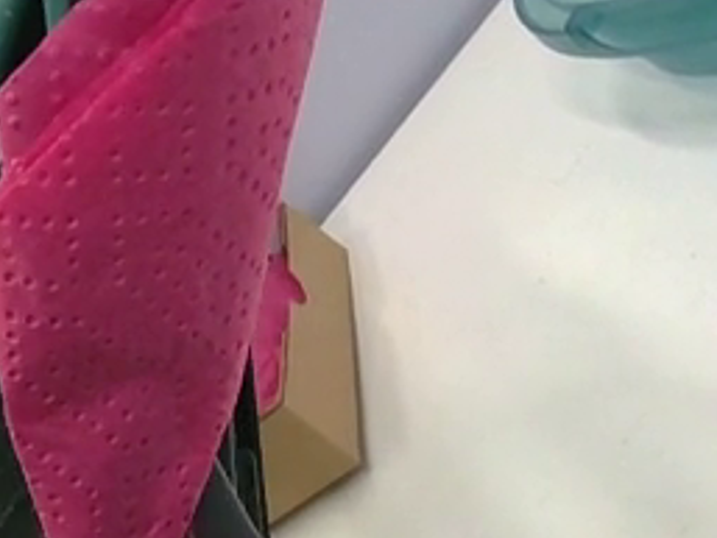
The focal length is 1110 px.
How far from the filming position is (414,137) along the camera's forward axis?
2.558 ft

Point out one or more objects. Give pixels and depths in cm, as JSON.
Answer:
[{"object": "paper", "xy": [126, 288], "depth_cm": 8.6}]

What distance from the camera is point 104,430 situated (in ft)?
0.293

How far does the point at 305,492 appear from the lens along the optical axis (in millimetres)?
595

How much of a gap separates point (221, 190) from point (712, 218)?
1.504ft

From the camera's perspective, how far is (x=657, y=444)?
0.459m

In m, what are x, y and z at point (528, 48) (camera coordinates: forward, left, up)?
(0.726, -0.104, 0.138)

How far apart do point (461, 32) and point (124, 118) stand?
2.459 ft

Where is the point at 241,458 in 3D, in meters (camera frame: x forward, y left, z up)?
(0.204, 0.022, -0.035)

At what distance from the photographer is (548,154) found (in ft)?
2.103

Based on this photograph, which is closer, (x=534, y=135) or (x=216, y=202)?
(x=216, y=202)

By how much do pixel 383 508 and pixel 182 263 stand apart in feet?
1.617

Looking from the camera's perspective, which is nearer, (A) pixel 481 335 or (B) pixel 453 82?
(A) pixel 481 335

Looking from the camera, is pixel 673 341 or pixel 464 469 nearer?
pixel 673 341

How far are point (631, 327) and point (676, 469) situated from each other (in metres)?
0.083

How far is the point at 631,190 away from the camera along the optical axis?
0.566 meters

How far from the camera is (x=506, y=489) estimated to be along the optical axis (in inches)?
19.95

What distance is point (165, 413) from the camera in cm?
9.1
